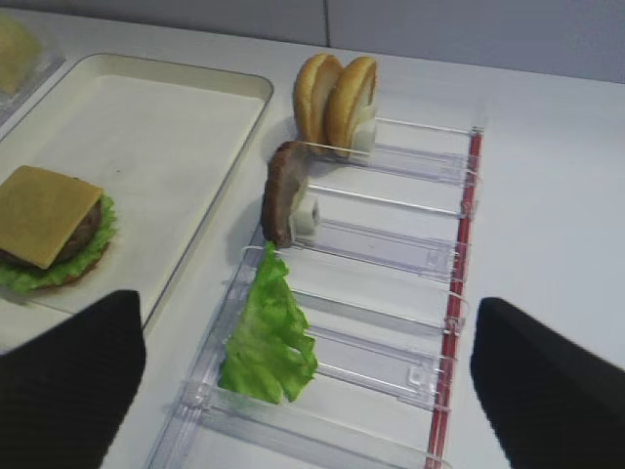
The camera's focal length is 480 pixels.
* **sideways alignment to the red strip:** 5in right
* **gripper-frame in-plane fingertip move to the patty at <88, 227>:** 7in left; 3in down
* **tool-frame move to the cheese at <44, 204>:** 9in left; 3in down; 11in forward
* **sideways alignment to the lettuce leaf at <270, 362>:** 1in left
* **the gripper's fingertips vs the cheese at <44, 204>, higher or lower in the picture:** lower
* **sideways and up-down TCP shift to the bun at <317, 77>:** 0in right; 1in up
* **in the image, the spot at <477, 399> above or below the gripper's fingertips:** below
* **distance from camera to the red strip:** 15in
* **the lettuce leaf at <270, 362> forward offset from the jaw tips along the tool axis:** 6in
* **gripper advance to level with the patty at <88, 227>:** 11in
